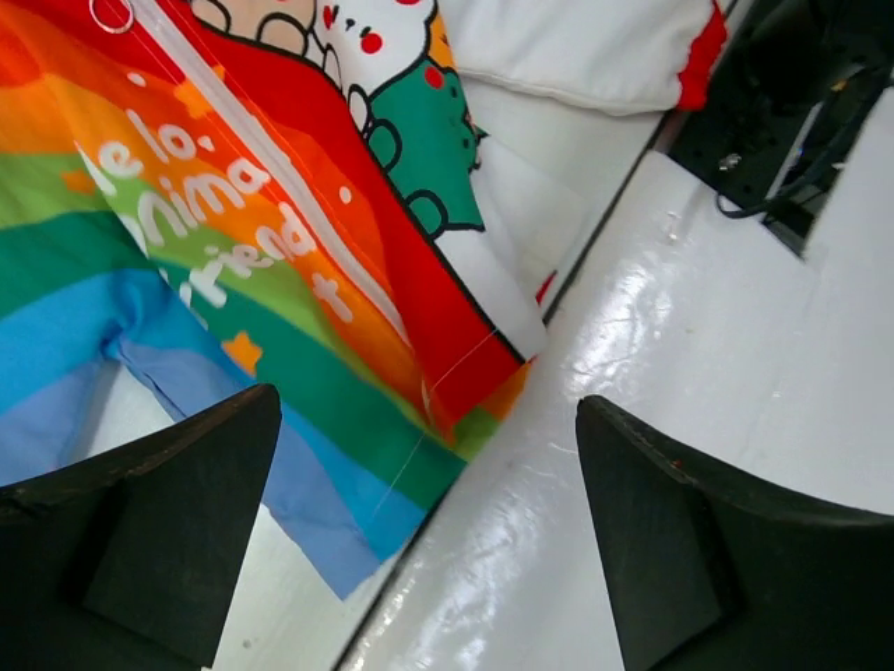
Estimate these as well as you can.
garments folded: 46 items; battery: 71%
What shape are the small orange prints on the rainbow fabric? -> Stars
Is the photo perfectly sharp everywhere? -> No, it is somewhat soft, with blur in places and glare on the white surface.
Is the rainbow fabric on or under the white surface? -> On
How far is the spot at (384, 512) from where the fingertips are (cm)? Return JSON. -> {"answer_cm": 14.7}
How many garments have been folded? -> 46 items
